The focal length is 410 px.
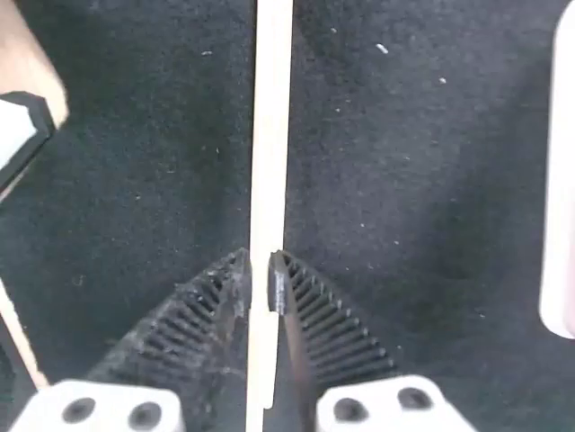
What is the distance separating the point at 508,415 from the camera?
0.20 metres

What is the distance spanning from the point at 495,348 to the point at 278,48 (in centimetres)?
16.2

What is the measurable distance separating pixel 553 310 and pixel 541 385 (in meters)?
0.04

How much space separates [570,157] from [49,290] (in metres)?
0.22

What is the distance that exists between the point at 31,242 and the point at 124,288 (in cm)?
4.1

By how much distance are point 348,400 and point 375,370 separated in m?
0.01

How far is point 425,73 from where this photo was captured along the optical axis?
0.15m

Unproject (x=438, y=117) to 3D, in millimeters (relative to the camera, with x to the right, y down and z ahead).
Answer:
(60, -36, 156)

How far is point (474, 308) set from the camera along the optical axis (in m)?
0.18

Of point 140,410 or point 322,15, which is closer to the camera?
point 140,410

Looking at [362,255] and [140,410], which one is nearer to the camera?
[140,410]

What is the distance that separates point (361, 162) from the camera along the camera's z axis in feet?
0.53

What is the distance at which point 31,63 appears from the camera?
146 mm

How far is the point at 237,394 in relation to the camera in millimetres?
190

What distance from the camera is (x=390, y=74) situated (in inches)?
5.94

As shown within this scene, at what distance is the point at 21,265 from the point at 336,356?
14.3 cm

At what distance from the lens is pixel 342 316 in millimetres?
102

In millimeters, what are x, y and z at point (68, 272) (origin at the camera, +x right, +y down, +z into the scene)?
(-89, 25, 170)

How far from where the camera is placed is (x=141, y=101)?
15.1 centimetres

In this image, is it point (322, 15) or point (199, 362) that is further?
point (322, 15)

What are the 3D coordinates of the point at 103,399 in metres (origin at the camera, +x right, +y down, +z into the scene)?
(-0.032, 0.034, 0.073)
